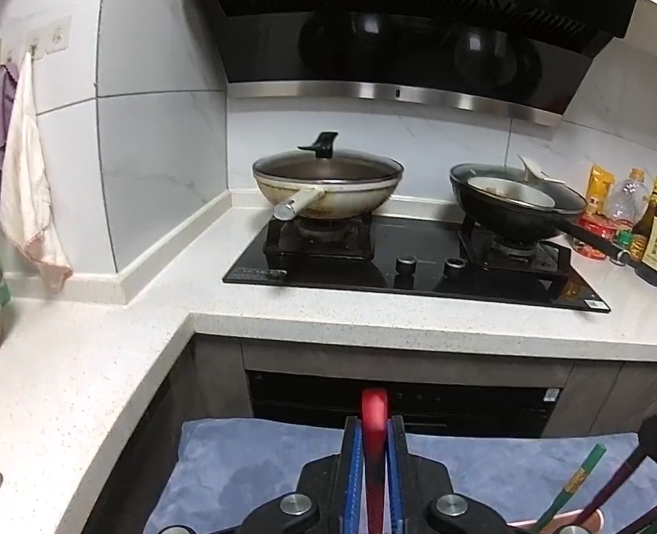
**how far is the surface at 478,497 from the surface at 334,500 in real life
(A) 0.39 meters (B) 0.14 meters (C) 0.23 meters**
(A)

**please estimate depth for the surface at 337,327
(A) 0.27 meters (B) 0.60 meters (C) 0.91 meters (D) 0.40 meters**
(B)

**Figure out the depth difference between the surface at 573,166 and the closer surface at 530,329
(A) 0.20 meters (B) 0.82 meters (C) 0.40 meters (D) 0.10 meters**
(C)

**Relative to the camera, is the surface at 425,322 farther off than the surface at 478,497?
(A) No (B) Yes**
(B)

